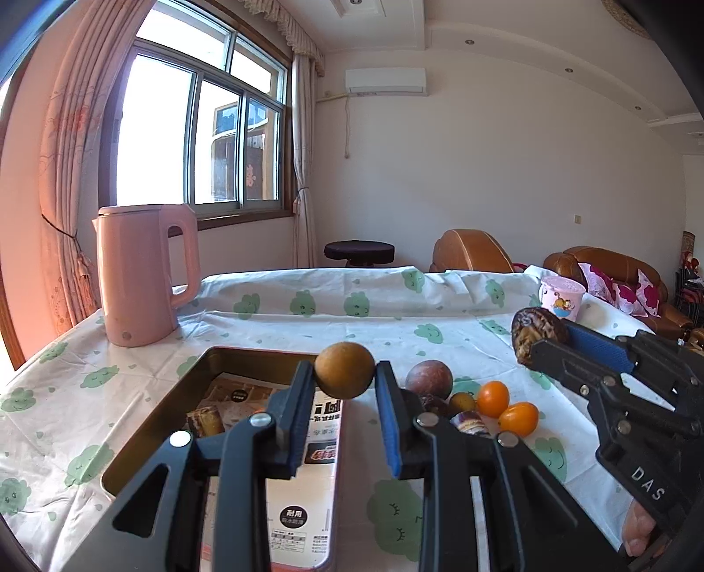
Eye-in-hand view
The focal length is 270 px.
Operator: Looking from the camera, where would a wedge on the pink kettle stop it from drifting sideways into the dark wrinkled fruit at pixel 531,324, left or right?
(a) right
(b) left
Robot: a
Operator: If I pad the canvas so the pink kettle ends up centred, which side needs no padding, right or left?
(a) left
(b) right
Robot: b
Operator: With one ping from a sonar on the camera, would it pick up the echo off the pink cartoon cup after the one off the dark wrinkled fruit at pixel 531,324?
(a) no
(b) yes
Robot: b
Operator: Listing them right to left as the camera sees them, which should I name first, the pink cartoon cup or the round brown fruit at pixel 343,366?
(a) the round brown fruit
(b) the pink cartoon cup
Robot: b
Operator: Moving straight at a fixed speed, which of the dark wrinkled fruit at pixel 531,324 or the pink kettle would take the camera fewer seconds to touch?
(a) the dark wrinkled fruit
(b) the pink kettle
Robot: a
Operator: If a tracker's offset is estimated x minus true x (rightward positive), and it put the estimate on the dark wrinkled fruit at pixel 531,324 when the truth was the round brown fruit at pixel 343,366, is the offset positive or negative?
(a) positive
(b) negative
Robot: a
